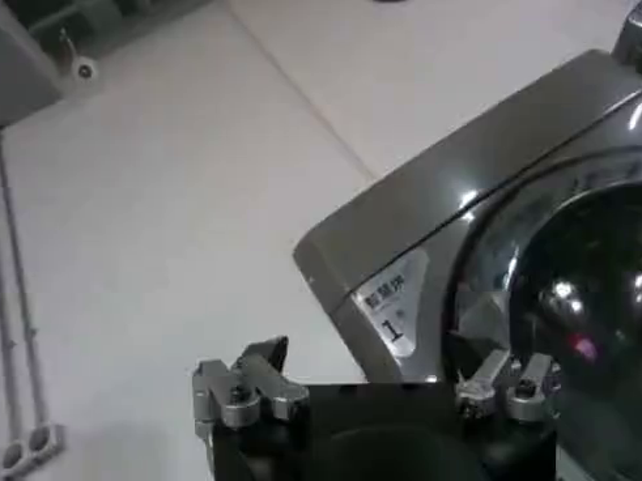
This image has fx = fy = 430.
The point at [222, 106] from the point at [519, 175], distance, in feet? Return JSON.
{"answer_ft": 5.5}
does the point at [225, 58] sit closer to the lens than the point at [287, 269] does
Return JSON.
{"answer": false}
From the camera, how far is the point at [377, 282], in feet? Return JSON.
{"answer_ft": 2.1}
Distance from the point at [225, 58] to the point at [579, 281], in feet? Return JSON.
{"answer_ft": 7.0}
Let me check the distance from the point at [144, 192] to the point at [377, 282]. Report lengths in feet. Return JSON.
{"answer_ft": 5.1}
Estimate how far from the lens the point at [519, 175] is. Report lengths in feet. Return JSON.
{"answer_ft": 2.2}
does the point at [579, 281] sit closer to the lens than the point at [144, 192] does
Return JSON.
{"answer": true}
What depth would a depth sensor at the camera report for the point at [222, 106], in feet? Return JSON.
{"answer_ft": 6.8}
